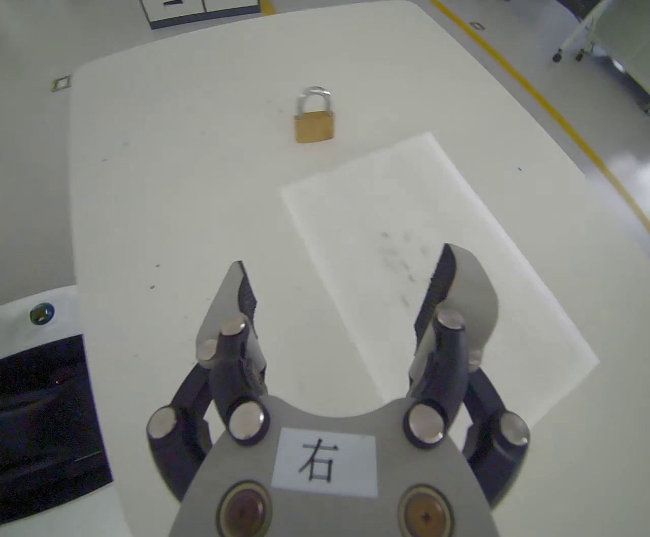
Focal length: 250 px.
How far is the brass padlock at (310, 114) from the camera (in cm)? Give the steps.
Physical size ≈ 4.1 cm
Endpoints: (295, 114), (333, 114)
Apparent size = 333 - 295 = 38 px
Depth = focal length × physical size / apparent size = 250 × 4.1 / 38 = 27.0 cm
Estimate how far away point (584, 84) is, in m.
1.589
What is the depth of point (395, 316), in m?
0.214
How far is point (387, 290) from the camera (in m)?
0.222
